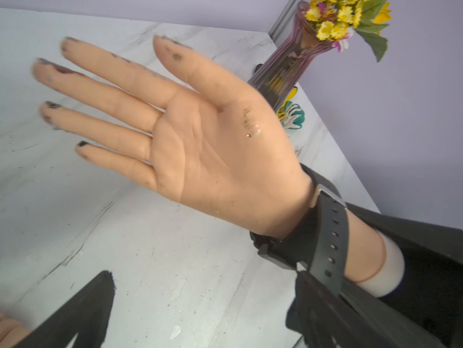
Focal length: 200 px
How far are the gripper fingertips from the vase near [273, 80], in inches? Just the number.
16.5
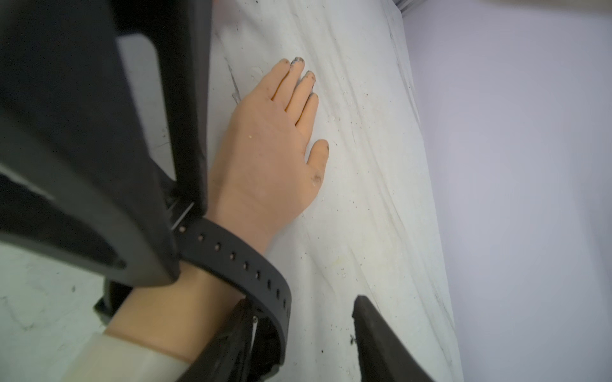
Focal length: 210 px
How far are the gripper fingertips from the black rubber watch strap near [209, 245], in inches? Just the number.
2.0
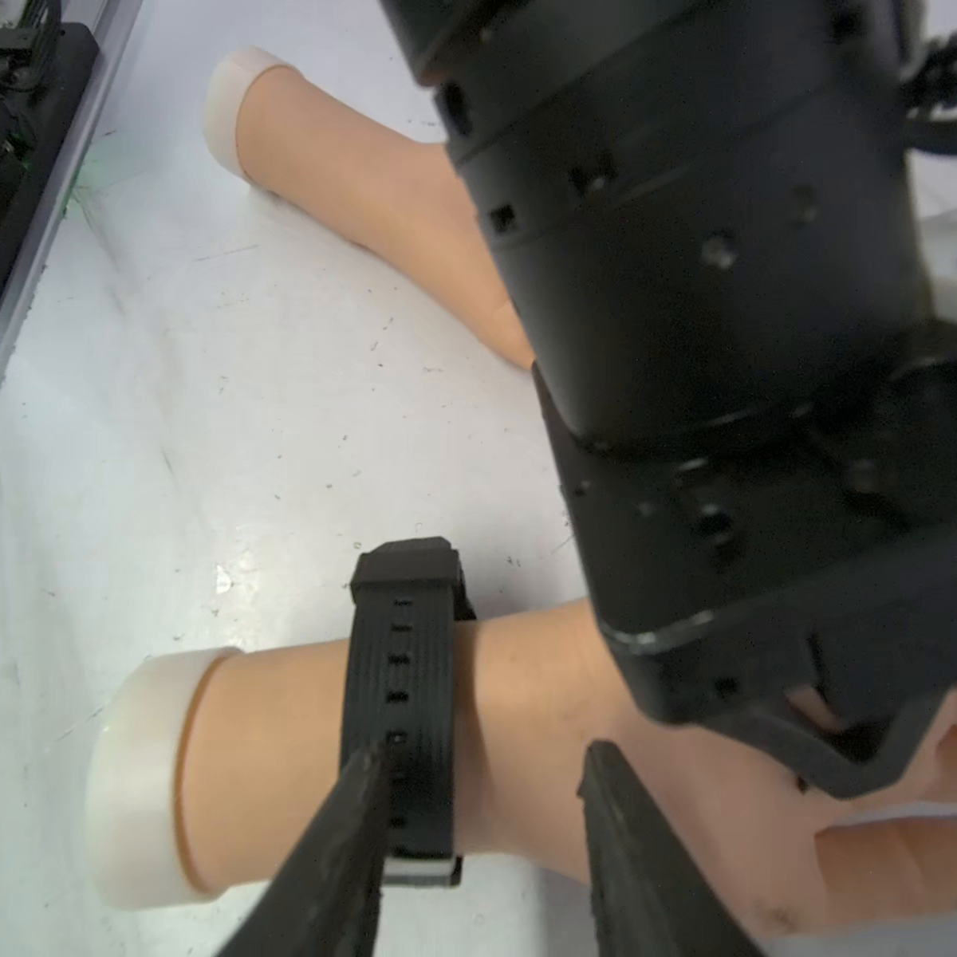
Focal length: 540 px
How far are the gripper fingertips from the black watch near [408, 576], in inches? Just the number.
1.7
